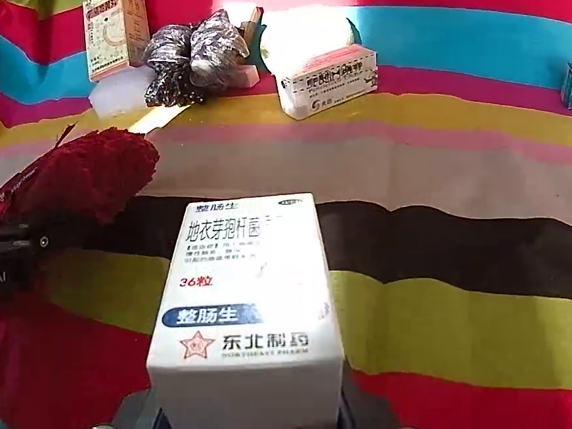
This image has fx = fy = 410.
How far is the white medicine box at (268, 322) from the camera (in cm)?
9.0
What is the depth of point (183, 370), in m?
0.081
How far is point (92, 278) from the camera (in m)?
0.208
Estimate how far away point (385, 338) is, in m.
0.150
